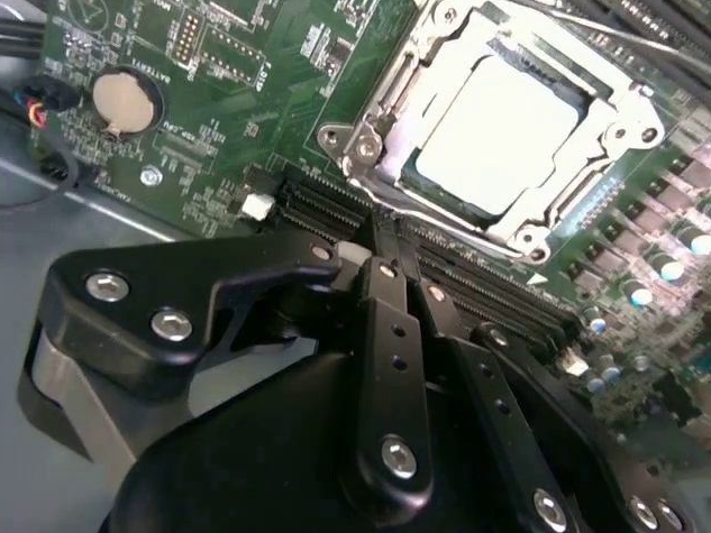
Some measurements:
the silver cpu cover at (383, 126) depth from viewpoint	15 cm
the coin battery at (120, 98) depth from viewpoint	15 cm
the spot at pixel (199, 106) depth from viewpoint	15 cm
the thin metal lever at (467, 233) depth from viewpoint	17 cm
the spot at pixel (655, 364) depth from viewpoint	21 cm
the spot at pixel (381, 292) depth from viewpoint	11 cm
